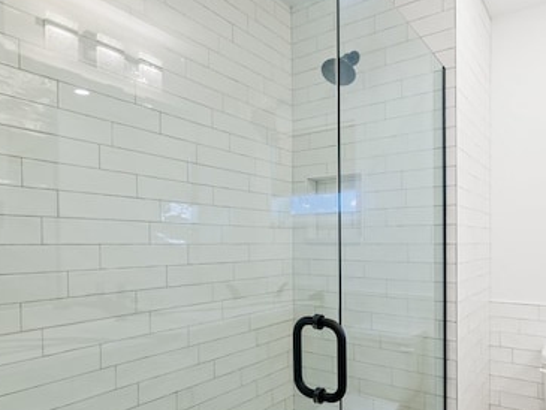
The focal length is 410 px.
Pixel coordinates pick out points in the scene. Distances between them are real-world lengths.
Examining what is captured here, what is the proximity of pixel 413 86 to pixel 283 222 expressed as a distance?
79 centimetres

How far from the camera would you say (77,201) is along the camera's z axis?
1.25 meters

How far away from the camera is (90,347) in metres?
1.21

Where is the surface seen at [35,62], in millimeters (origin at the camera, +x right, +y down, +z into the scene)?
(-591, -354, 1198)

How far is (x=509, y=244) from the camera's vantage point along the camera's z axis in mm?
2037

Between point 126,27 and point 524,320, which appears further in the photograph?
point 524,320

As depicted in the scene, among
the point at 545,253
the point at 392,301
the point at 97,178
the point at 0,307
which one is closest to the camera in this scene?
the point at 0,307

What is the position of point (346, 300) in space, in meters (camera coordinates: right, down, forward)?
(0.26, 0.34, 1.40)

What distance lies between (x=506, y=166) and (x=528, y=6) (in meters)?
0.84

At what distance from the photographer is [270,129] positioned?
1.87 metres

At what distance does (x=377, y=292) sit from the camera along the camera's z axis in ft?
5.02

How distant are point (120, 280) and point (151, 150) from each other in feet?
1.44

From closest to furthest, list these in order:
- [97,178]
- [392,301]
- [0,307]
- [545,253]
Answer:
[0,307] < [97,178] < [392,301] < [545,253]

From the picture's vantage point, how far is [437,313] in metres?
1.68

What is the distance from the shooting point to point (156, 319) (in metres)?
1.37

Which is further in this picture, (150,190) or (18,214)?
(150,190)

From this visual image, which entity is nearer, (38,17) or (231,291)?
(38,17)

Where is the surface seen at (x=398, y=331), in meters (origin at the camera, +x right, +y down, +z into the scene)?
(0.52, 0.52, 1.58)

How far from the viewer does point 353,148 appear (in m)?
1.50

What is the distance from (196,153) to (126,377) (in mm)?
800

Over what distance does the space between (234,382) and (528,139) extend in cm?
189

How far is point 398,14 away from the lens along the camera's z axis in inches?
67.1

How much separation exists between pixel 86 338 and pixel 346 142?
103cm
